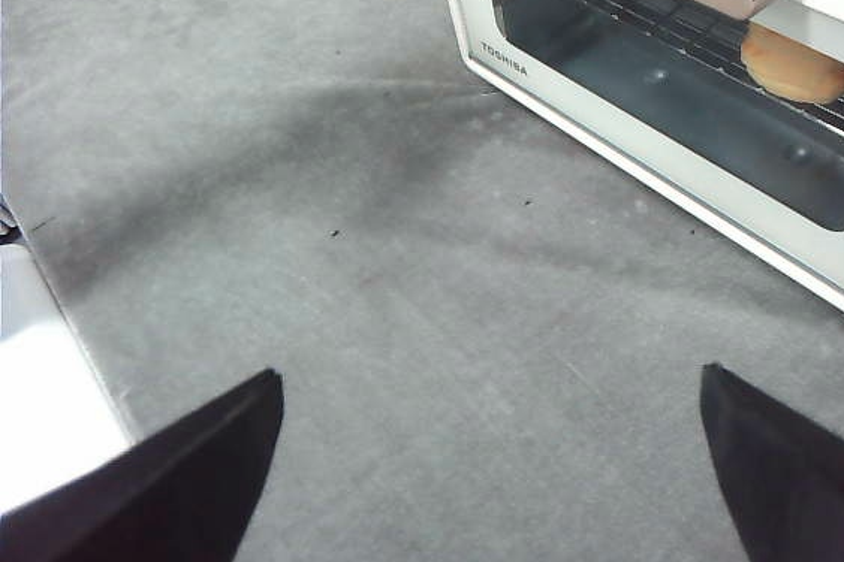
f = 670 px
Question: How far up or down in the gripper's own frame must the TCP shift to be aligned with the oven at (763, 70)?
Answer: up by 1.1 in

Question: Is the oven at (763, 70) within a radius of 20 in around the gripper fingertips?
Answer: yes

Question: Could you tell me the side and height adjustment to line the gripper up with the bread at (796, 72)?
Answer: right by 5.1 in, then up by 1.1 in

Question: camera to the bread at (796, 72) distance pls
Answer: ~11.5 in

